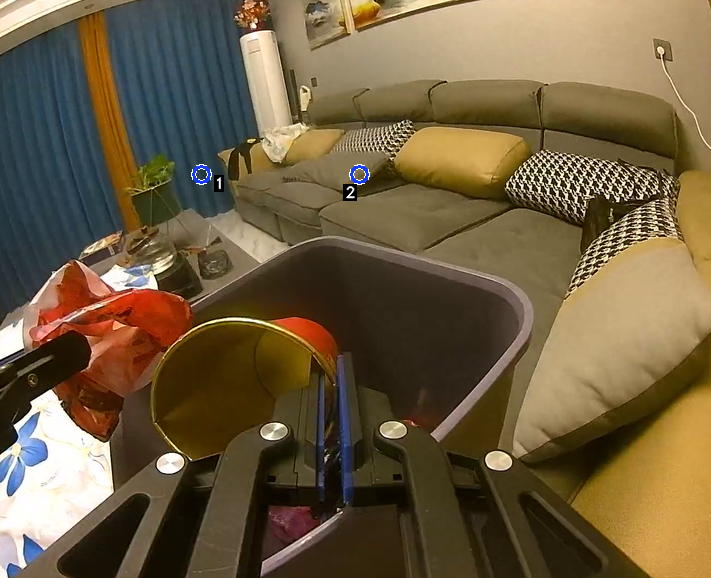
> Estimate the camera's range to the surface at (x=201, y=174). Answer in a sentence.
The range from the camera to the surface at (x=201, y=174) is 2.87 m.
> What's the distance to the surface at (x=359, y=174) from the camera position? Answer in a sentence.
From the viewpoint of this photo, the surface at (x=359, y=174) is 1.59 m away.
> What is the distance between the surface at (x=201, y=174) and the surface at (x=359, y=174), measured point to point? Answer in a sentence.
The real-world distance between the surface at (x=201, y=174) and the surface at (x=359, y=174) is approximately 2.04 m.
